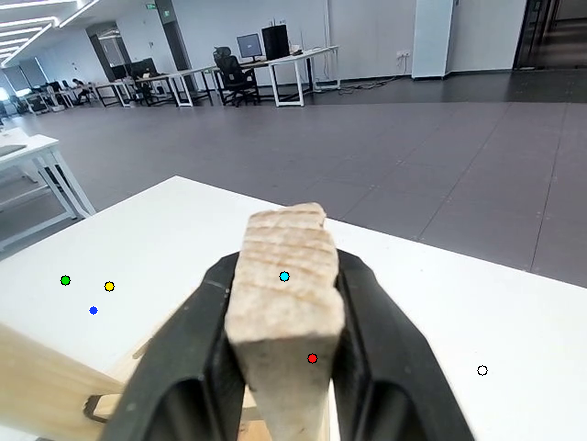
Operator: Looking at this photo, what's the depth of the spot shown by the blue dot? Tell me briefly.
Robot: Depth: 16.4in.
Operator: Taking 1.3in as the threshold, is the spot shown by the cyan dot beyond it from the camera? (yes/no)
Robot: yes
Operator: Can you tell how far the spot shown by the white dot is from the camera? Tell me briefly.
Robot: Maybe 10.2in.
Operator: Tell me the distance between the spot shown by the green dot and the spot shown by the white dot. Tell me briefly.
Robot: About 24.7in, straight-line.
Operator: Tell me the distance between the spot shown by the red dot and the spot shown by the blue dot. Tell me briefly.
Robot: About 18.5in, straight-line.
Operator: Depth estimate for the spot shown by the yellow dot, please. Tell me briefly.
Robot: Around 18.1in.
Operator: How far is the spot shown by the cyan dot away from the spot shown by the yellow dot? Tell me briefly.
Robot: Somewhere around 19.6in.
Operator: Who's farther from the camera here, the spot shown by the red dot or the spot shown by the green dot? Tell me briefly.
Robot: The spot shown by the green dot lies farther out.
